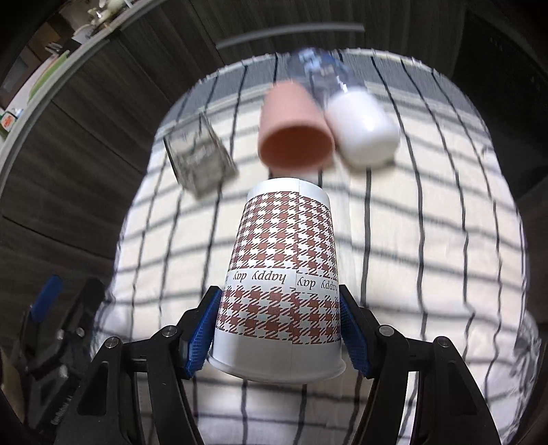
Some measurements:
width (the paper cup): 54 millimetres.
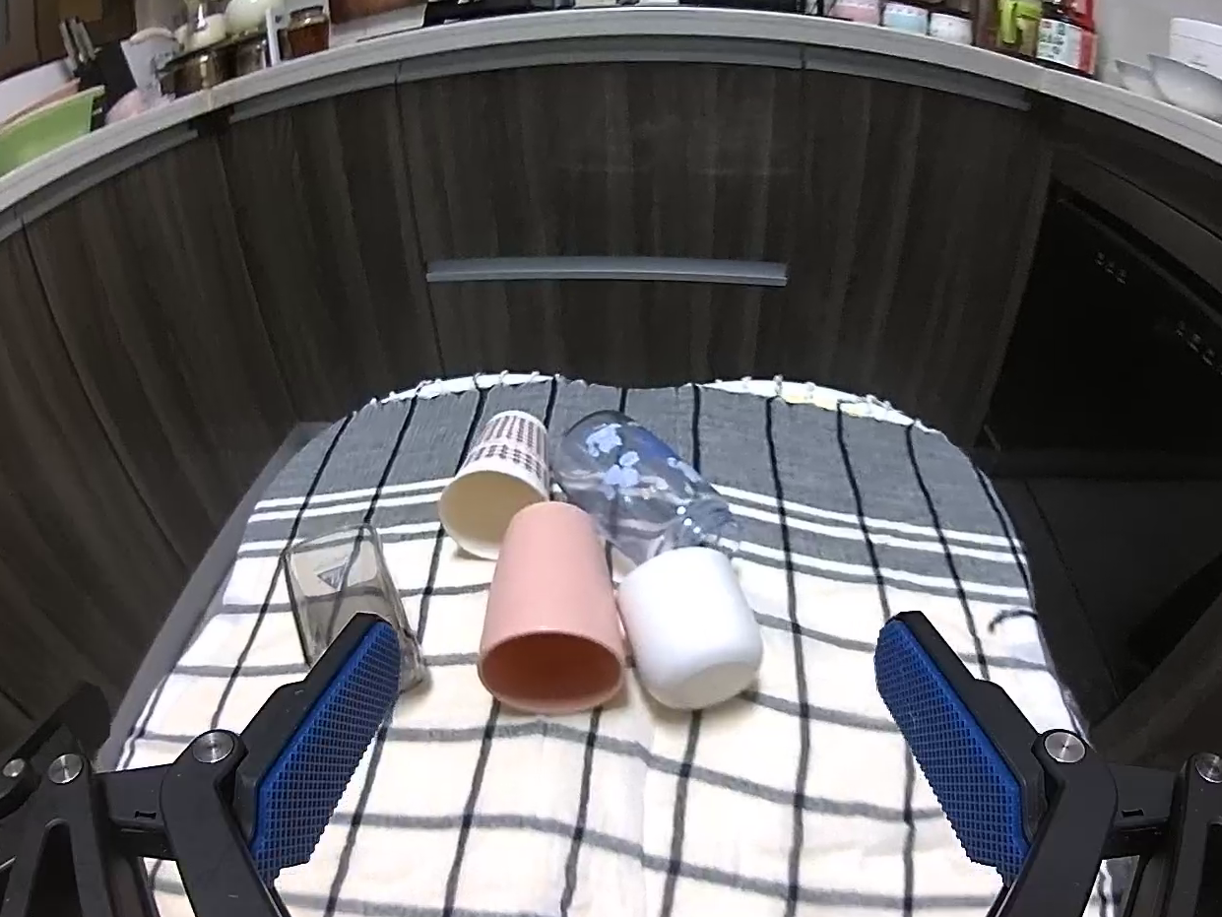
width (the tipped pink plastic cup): 67 millimetres.
